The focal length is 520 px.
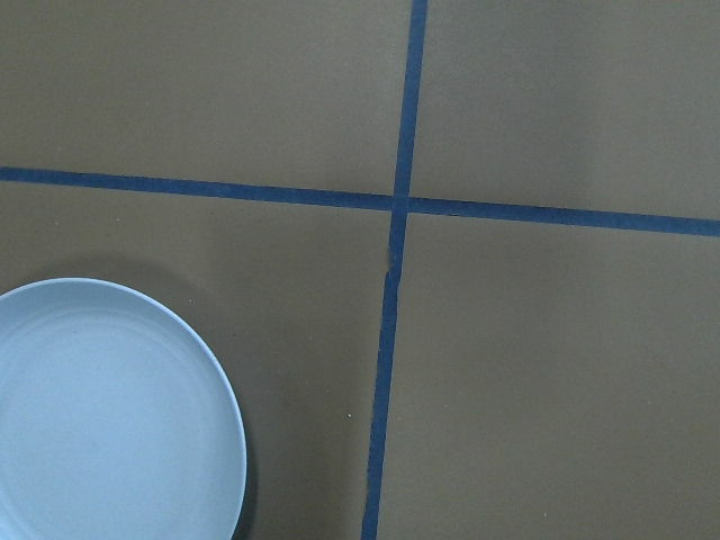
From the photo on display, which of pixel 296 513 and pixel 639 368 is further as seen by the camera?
pixel 296 513

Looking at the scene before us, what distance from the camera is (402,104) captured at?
1.129ft

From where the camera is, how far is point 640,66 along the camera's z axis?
33.0 centimetres

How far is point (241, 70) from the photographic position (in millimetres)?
355

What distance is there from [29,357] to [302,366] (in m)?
0.191

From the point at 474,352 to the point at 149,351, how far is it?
0.219 metres

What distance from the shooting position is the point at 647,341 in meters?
0.328

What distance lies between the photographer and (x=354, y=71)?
0.347 metres

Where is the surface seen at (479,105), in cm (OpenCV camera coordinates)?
(7.7, -10.6, 33.9)

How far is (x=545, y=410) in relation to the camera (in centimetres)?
33.4

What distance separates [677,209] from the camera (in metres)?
0.327

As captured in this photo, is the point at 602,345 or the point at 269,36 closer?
the point at 602,345

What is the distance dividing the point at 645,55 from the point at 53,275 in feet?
1.391

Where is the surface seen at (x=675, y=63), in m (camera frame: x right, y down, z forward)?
(0.199, -0.130, 0.328)

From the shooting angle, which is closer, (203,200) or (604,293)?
(604,293)

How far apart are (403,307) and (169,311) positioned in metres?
0.151

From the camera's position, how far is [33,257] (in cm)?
37.0

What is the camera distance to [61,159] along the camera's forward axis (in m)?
0.368

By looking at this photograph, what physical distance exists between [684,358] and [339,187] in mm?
245

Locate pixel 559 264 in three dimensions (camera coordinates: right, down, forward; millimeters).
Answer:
(127, -2, 333)

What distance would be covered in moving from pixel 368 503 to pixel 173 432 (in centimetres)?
14.0
